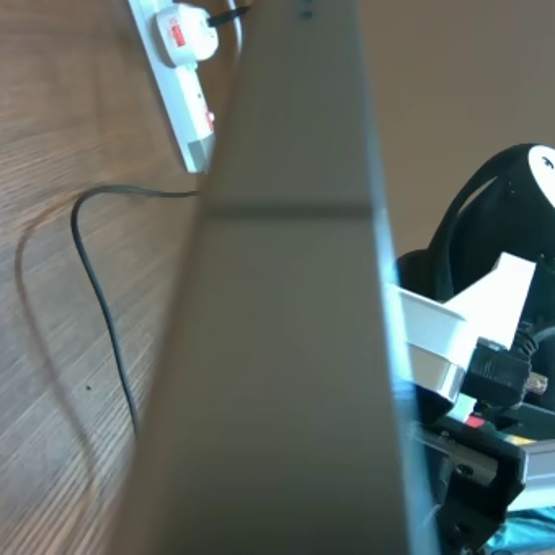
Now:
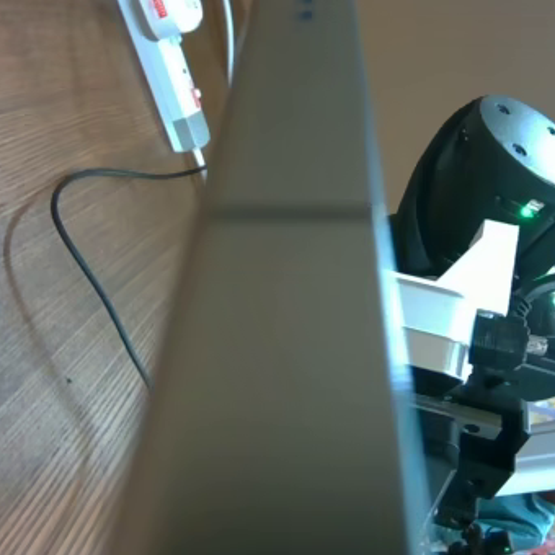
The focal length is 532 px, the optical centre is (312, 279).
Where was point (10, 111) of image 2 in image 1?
[40, 133]
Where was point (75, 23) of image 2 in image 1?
[100, 52]
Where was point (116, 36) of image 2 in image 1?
[136, 64]
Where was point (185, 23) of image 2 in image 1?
[201, 51]
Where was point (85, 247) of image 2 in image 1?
[105, 261]
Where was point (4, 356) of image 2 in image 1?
[30, 362]
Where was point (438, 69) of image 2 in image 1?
[441, 95]
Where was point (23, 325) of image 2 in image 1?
[48, 333]
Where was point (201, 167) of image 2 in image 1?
hidden
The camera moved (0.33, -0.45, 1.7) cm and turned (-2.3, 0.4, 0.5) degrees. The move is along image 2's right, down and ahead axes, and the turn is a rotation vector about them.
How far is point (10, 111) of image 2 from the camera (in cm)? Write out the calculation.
Match in image 1: (40, 133)
Lens distortion: small
With the camera's turn undone = (40, 133) rotated by (2.3, -0.4, -0.5) degrees = (31, 112)
Disparity in x = 31 - 10 = 21 px
Pixels from centre = 31 - 312 = -281 px
Depth = (focal length * move right - pixels from centre * move ahead) / disparity = (532 * 0.33 - (-281) * 1.7) / 21 = (175.56 - (-477.7)) / 21 = 653.26 / 21 = 31.1 cm
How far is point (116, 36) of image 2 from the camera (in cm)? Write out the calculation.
Match in image 1: (136, 64)
Lens distortion: small
With the camera's turn undone = (136, 64) rotated by (2.3, -0.4, -0.5) degrees = (127, 40)
Disparity in x = 127 - 116 = 11 px
Pixels from centre = 127 - 312 = -185 px
Depth = (focal length * move right - pixels from centre * move ahead) / disparity = (532 * 0.33 - (-185) * 1.7) / 11 = (175.56 - (-314.5)) / 11 = 490.06 / 11 = 44.6 cm
